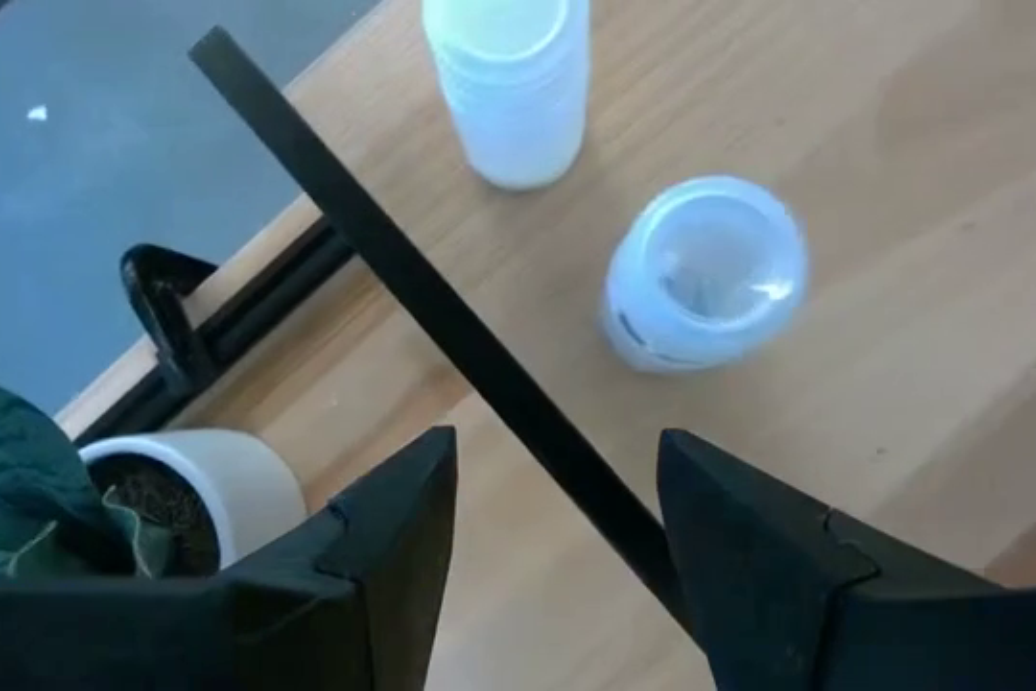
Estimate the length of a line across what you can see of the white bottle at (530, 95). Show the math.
Real size ~ 3.1 cm
Edge pixels: (444, 95), (586, 95)
Size in the image = 586 - 444 = 142 px
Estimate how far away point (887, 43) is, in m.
0.166
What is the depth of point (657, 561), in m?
0.127
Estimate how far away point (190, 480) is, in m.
0.248
